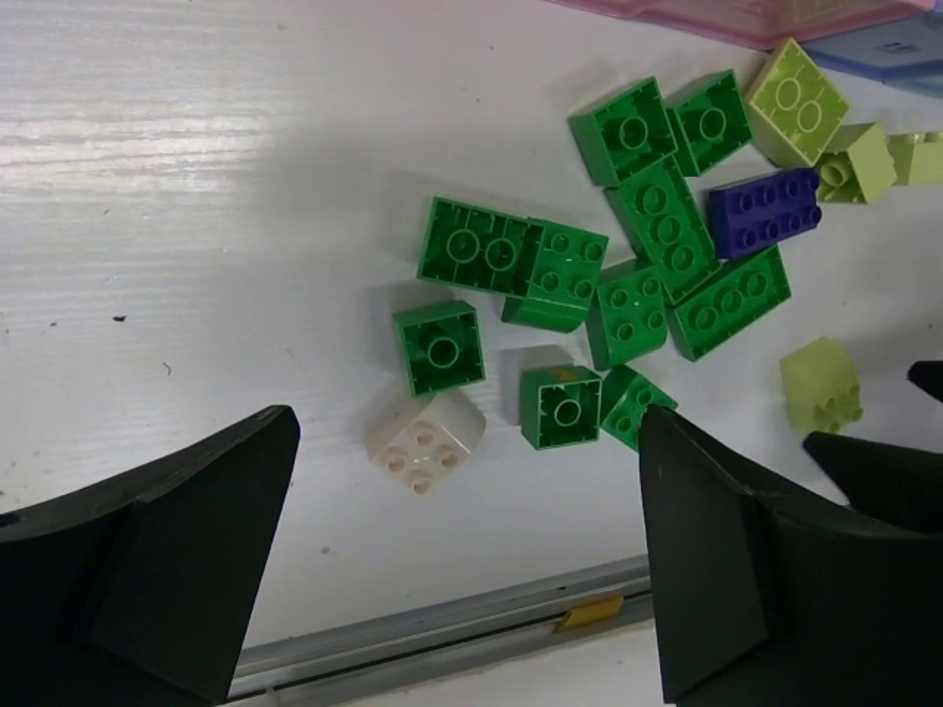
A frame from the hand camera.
### Is the small square green brick seen at (439, 339) more than 10 cm distant from the gripper fingertips along a straight line? (yes/no)
No

### Horizontally in the photo, is the path from the white lego seen at (430, 433) to the pale yellow-green lego seen at (819, 374) to the right or to the left?
Right

